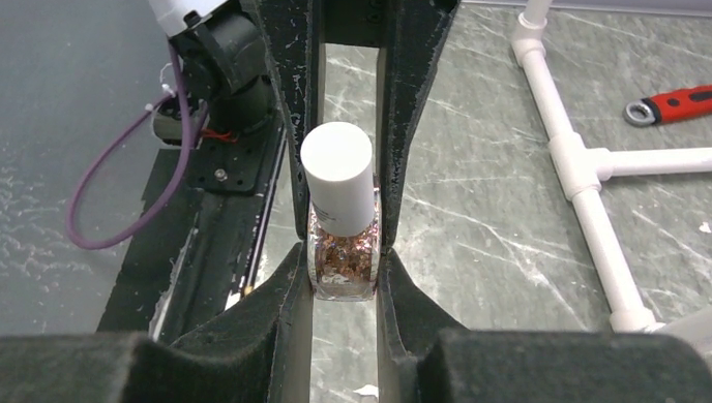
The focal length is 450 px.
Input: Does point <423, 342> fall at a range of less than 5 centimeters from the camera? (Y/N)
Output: N.
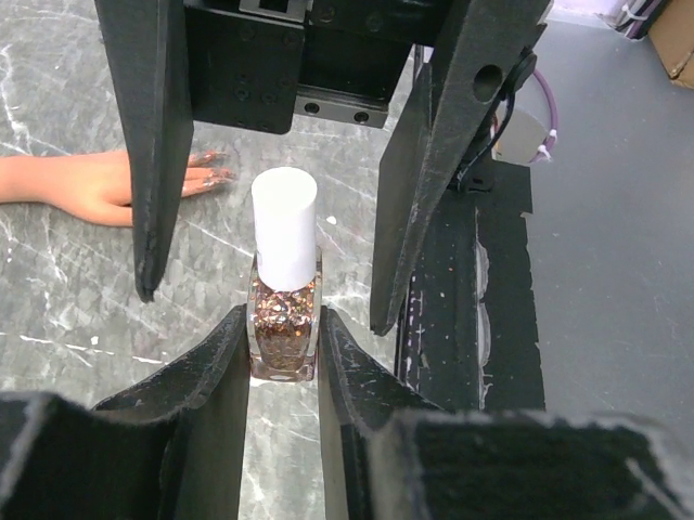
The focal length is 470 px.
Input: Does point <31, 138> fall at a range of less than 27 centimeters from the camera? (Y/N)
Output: N.
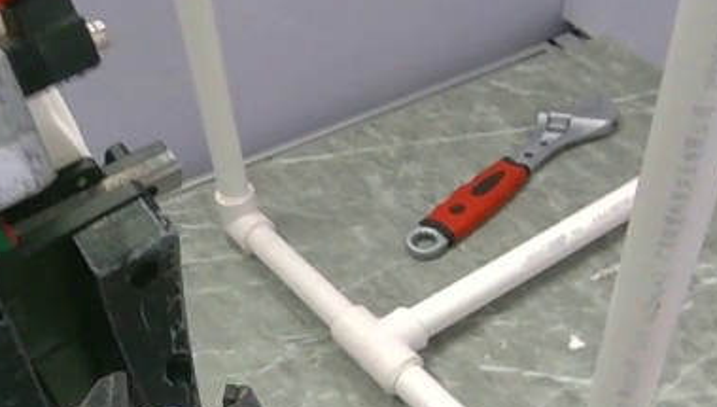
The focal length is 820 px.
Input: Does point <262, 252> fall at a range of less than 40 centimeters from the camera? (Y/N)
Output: N.
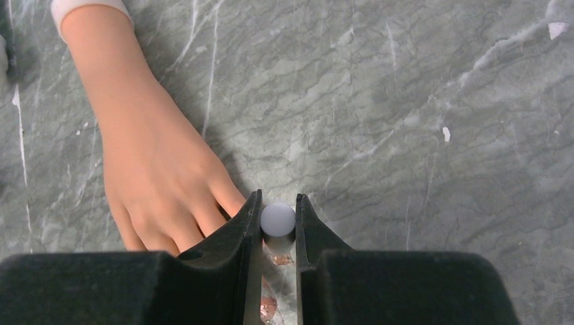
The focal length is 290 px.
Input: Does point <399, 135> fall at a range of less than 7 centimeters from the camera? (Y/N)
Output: N.
